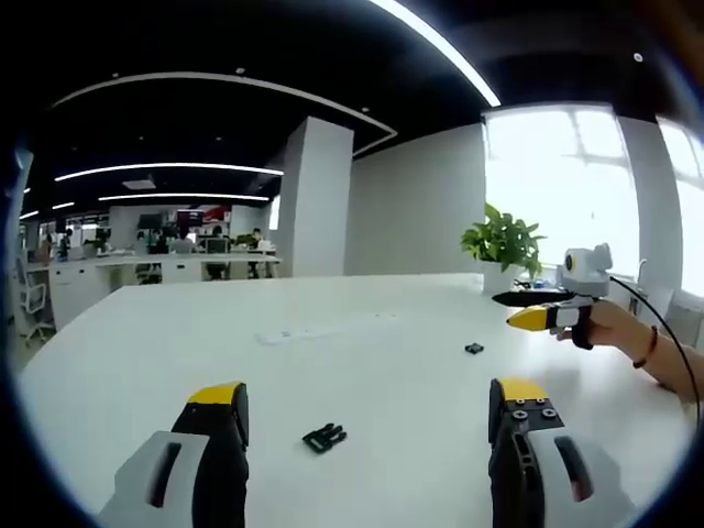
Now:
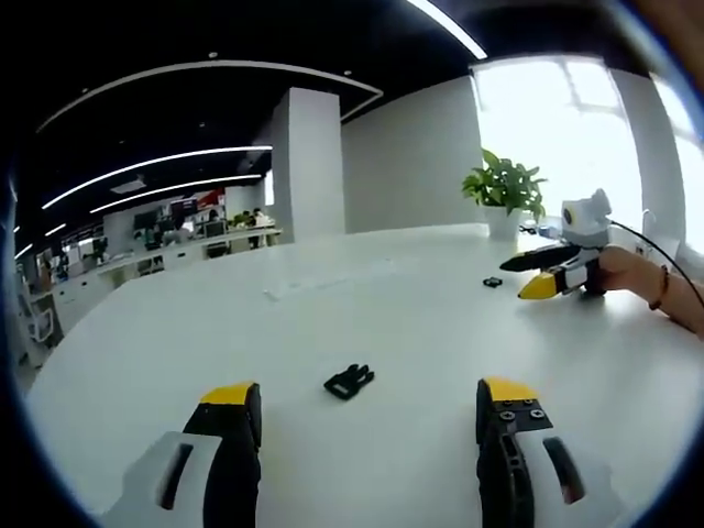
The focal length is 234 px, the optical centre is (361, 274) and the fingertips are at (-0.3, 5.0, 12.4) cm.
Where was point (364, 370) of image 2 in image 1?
[338, 429]
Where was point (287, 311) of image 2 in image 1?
[276, 357]
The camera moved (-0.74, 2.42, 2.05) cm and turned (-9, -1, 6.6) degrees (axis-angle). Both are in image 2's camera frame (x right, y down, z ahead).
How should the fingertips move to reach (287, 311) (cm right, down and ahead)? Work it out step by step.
Match in image 1: (276, 357)
Lens distortion: too large to triangulate
Estimated depth ≈ 24.1 cm
Right of the camera ≈ -8.0 cm
Down from the camera ≈ 4.0 cm
From the fingertips = (right, down, depth) - fingertips = (-8.0, 4.0, 24.1) - (-0.3, 5.0, 12.4) = (-7.7, -1.0, 11.7) cm
Is that point where the fingertips would close? no
